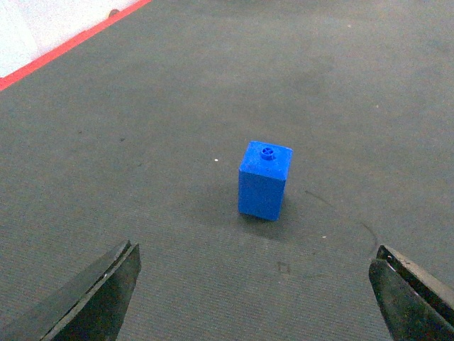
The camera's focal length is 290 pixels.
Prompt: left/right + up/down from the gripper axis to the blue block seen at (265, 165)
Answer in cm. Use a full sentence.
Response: To line the gripper up with the blue block seen at (265, 165) in its own frame, it should move 2.4 cm to the right and 6.1 cm down.

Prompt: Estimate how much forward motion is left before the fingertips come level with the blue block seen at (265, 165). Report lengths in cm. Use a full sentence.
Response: Ignoring sideways offset, the blue block seen at (265, 165) is ahead of the fingertips along the tool axis by 16.9 cm.

